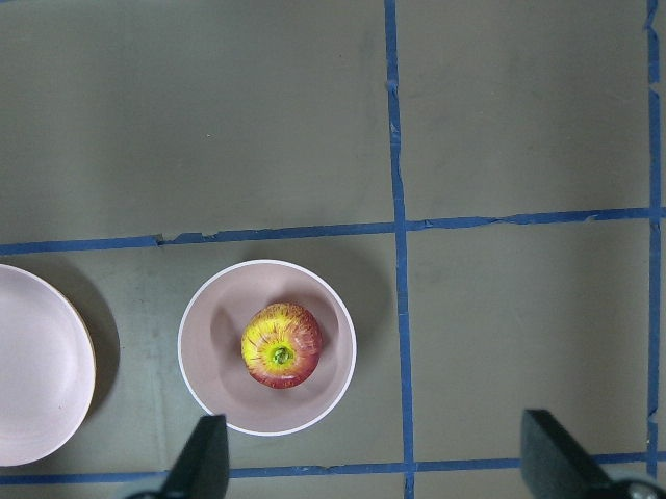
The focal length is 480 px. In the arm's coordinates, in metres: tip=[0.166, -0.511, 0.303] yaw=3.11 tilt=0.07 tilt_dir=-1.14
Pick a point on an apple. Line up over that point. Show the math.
Apple: at (281, 342)
Going straight down, the gripper lands at: (359, 299)
Offset right in the picture: about -0.066 m
Offset up in the picture: about -0.026 m
Picture right, in the arm's axes = (cos(yaw), sin(yaw)) = (cos(3.11), sin(3.11)) = (-1.000, 0.032)
Picture up, in the arm's axes = (-sin(yaw), cos(yaw)) = (-0.032, -1.000)
Move = offset right * picture right + offset up * picture up = -0.066 * (-1.000, 0.032) + (-0.026) * (-0.032, -1.000) = (0.067, 0.024) m
Target = tip + move = (0.166, -0.511) + (0.067, 0.024) = (0.233, -0.487) m
Distance to move = sqrt(0.067^2 + 0.024^2) = 0.071 m
Lined up before the move (within 0.02 m)? 0.071 >= 0.02, so no
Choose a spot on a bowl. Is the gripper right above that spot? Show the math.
Bowl: at (221, 309)
Going straight down, the gripper lands at: (359, 299)
Offset right in the picture: about -0.129 m
Offset up in the picture: about -0.004 m
Picture right, in the arm's axes = (cos(yaw), sin(yaw)) = (cos(3.11), sin(3.11)) = (-1.000, 0.032)
Picture up, in the arm's axes = (-sin(yaw), cos(yaw)) = (-0.032, -1.000)
Move = offset right * picture right + offset up * picture up = -0.129 * (-1.000, 0.032) + (-0.004) * (-0.032, -1.000) = (0.129, 0.000) m
Target = tip + move = (0.166, -0.511) + (0.129, 0.000) = (0.295, -0.511) m
Distance to move = sqrt(0.129^2 + 0.000^2) = 0.129 m
Lined up (within 0.02 m)? 0.129 >= 0.02, so no
